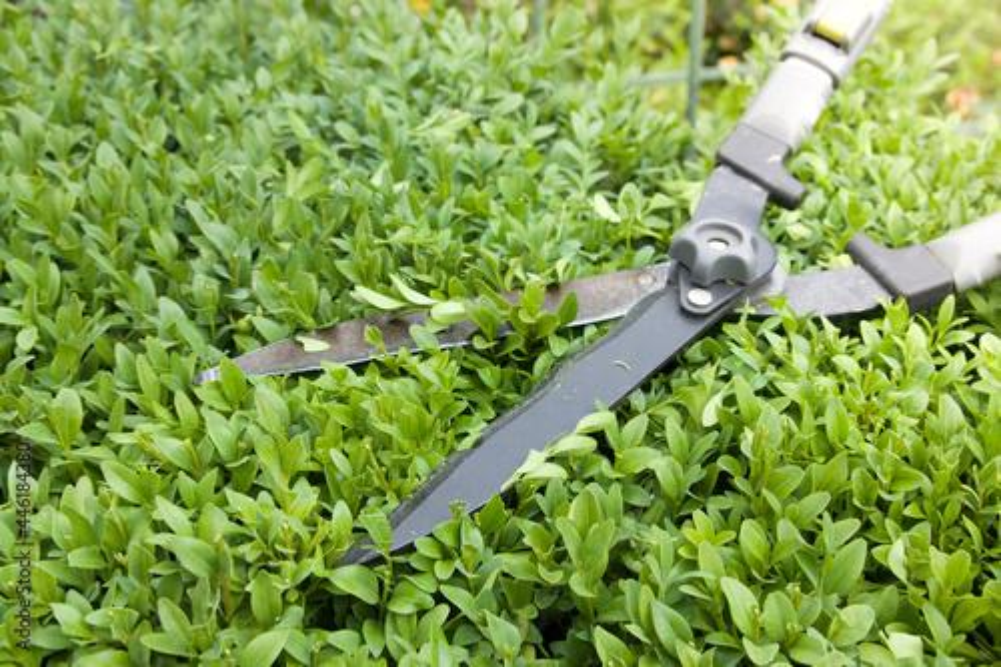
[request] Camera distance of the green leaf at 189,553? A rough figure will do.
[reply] about 19 in
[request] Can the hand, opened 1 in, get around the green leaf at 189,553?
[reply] yes
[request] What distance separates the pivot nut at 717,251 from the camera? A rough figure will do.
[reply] about 23 in
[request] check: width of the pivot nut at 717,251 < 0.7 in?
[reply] no
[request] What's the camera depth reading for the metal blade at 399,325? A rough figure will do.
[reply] about 23 in
